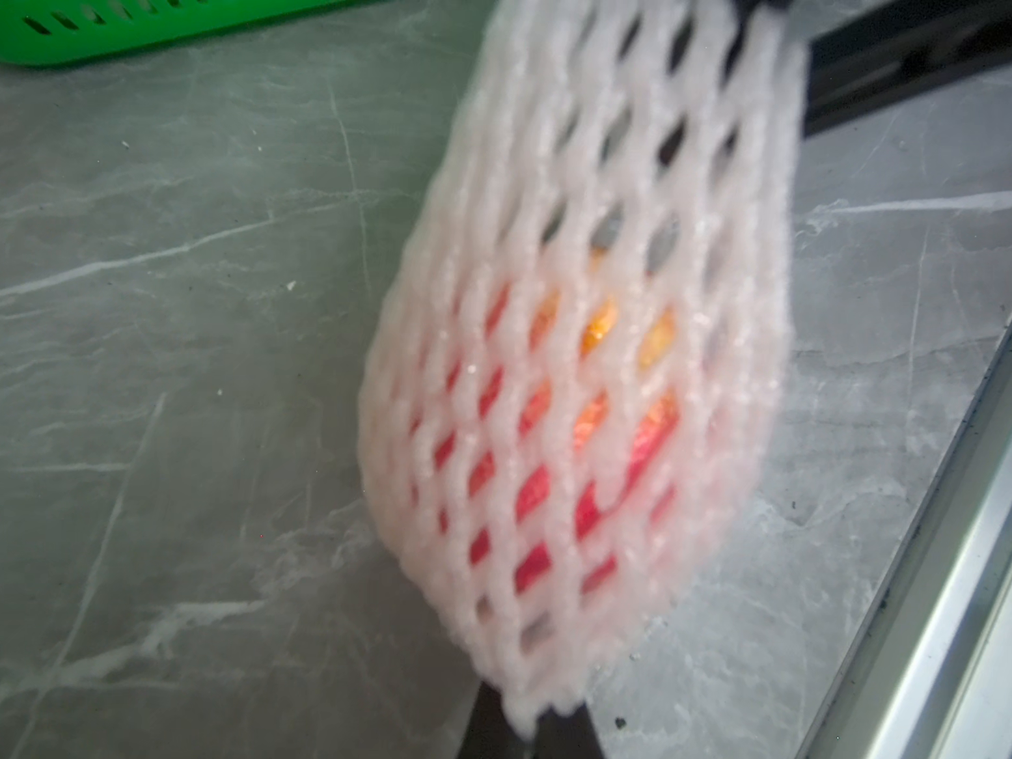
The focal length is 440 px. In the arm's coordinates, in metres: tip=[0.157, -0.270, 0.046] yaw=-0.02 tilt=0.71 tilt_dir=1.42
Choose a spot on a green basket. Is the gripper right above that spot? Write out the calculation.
Green basket: pixel (13, 30)
Going straight down, the gripper lands at: (519, 596)
Gap right in the picture ≈ -0.149 m
Gap up in the picture ≈ 0.150 m
Picture right, in the arm's axes = (cos(yaw), sin(yaw)) = (cos(-0.02), sin(-0.02)) = (1.000, -0.020)
Picture up, in the arm's axes = (-sin(yaw), cos(yaw)) = (0.020, 1.000)
Move = gap right × picture right + gap up × picture up = -0.149 × (1.000, -0.020) + 0.150 × (0.020, 1.000) = (-0.146, 0.153) m
New position = tip + move = (0.157, -0.270) + (-0.146, 0.153) = (0.011, -0.117) m
Length of the move = √((-0.146)² + 0.153²) = 0.211 m
Lined up (within 0.02 m)? 0.211 ≥ 0.02, so no
